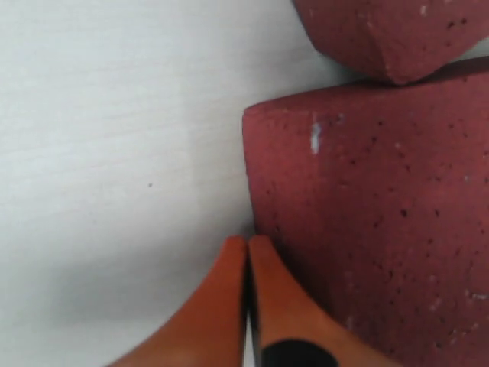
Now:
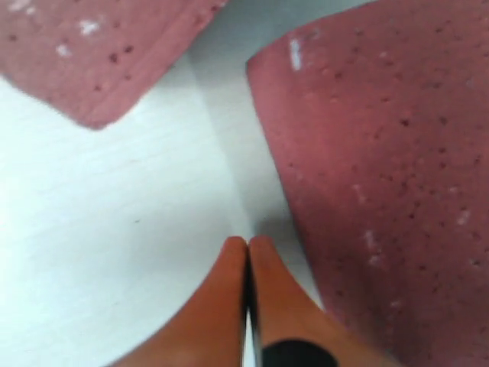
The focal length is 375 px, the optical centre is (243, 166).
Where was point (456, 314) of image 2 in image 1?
out of view
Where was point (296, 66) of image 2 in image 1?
moved
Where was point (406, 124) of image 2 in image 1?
moved
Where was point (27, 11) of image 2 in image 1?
out of view
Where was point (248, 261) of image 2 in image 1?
on the gripper
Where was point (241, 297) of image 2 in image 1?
on the gripper
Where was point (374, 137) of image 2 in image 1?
moved
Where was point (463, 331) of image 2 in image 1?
out of view
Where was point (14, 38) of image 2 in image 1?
out of view
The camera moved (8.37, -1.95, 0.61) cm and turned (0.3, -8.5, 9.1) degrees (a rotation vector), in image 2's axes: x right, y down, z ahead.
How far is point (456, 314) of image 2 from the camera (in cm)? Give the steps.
Match in image 1: out of view, so can't triangulate
Depth ≈ 10.6 cm
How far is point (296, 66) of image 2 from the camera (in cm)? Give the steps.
Match in image 1: it moved, so can't triangulate
Depth ≈ 9.1 cm
